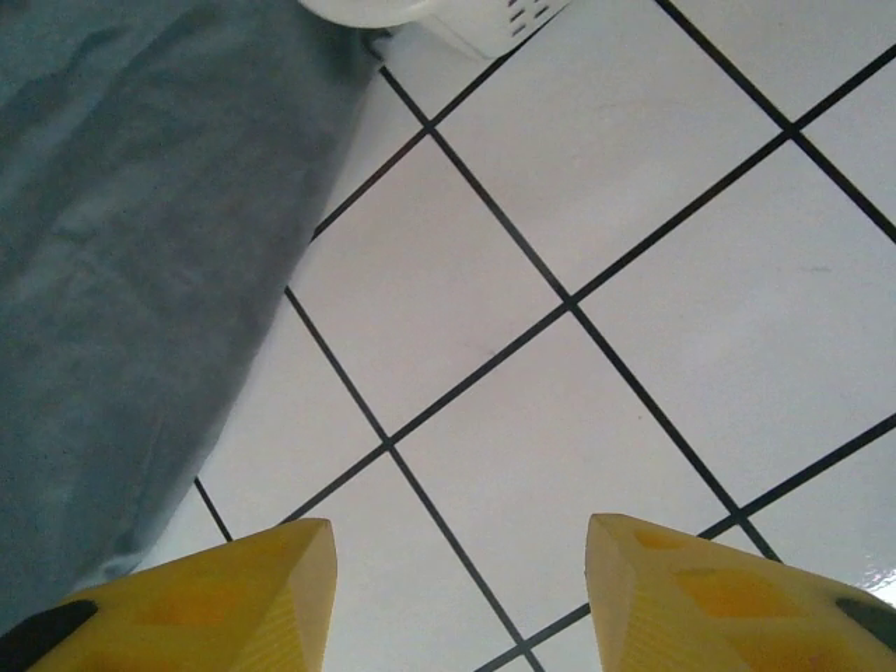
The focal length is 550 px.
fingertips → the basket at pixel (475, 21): 0.176 metres
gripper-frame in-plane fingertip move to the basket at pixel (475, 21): right 0.007 metres / up 0.087 metres
